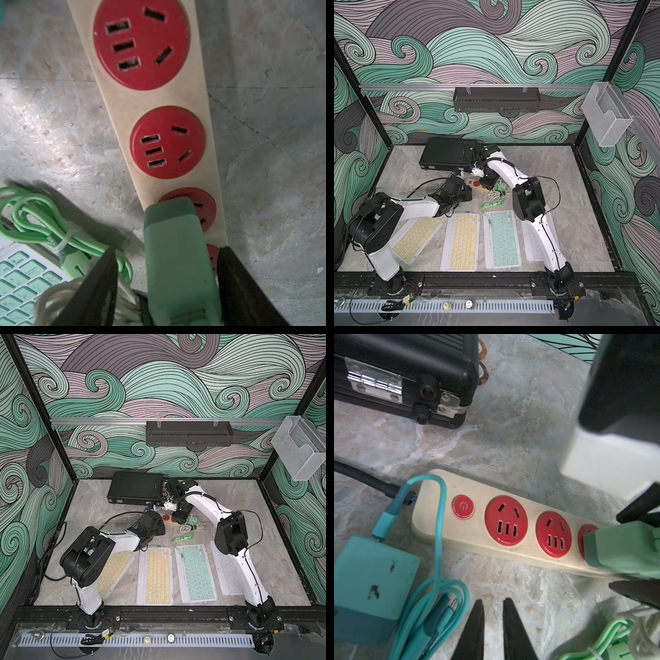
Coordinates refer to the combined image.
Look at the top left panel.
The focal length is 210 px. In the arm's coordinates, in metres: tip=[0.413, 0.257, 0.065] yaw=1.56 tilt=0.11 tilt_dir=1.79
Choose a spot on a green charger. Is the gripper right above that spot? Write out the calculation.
Green charger: at (179, 263)
Going straight down, the gripper lands at: (163, 260)
Gap right in the picture ≈ 0.005 m
Gap up in the picture ≈ 0.011 m
Picture right, in the arm's axes = (cos(yaw), sin(yaw)) = (cos(1.56), sin(1.56)) = (0.011, 1.000)
Picture up, in the arm's axes = (-sin(yaw), cos(yaw)) = (-1.000, 0.011)
Move = gap right · picture right + gap up · picture up = 0.005 · (0.011, 1.000) + 0.011 · (-1.000, 0.011) = (-0.011, 0.005) m
New position = tip + move = (0.413, 0.257) + (-0.011, 0.005) = (0.402, 0.262) m
Distance to move = √((-0.011)² + 0.005²) = 0.012 m
Lined up (within 0.02 m)? 0.012 < 0.02, so yes
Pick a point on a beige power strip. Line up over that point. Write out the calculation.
Beige power strip: at (159, 97)
Going straight down, the gripper lands at: (163, 260)
Gap right in the picture ≈ 0.000 m
Gap up in the picture ≈ 0.064 m
Picture right, in the arm's axes = (cos(yaw), sin(yaw)) = (cos(1.56), sin(1.56)) = (0.011, 1.000)
Picture up, in the arm's axes = (-sin(yaw), cos(yaw)) = (-1.000, 0.011)
Move = gap right · picture right + gap up · picture up = 0.000 · (0.011, 1.000) + 0.064 · (-1.000, 0.011) = (-0.064, 0.001) m
New position = tip + move = (0.413, 0.257) + (-0.064, 0.001) = (0.349, 0.258) m
Distance to move = √((-0.064)² + 0.001²) = 0.064 m
Lined up before the move (within 0.02 m)? 0.064 ≥ 0.02, so no
